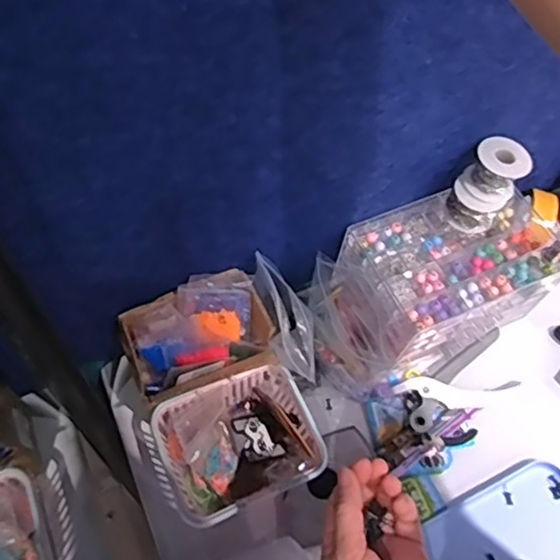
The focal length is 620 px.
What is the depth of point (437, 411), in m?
0.702
